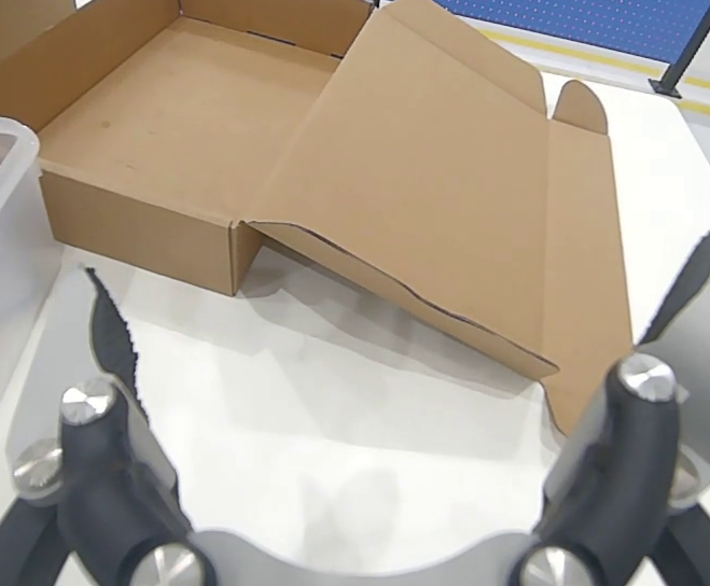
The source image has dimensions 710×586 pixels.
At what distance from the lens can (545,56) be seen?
7.085 feet

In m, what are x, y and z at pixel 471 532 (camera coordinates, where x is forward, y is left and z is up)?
(0.269, -0.059, -0.120)

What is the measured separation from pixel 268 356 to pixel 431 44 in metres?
0.33

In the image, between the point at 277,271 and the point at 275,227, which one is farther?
the point at 277,271

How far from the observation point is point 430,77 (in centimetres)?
43.3

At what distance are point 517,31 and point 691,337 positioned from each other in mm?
2491

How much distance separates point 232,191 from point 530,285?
22.5 centimetres

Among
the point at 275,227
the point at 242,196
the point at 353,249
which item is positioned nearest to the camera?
the point at 275,227

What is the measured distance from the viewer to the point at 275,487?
0.27m

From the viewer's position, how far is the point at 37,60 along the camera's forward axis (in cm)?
36.7

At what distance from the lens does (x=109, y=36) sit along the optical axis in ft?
1.41

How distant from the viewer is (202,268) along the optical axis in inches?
12.35

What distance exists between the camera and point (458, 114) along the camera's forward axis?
16.61 inches

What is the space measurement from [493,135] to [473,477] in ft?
0.93

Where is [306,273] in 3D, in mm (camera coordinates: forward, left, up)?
(348, 32, 14)

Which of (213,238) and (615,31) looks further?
(615,31)

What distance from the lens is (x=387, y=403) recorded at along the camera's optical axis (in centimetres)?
30.3

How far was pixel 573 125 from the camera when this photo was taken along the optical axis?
492 millimetres

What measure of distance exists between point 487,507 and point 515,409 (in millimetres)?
60

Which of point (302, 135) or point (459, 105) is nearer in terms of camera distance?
point (302, 135)

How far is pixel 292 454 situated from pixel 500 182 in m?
0.26

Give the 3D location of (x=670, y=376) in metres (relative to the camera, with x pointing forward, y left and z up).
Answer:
(0.080, -0.049, -0.013)

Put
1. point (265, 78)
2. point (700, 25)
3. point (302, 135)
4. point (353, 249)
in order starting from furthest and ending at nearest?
1. point (700, 25)
2. point (265, 78)
3. point (302, 135)
4. point (353, 249)
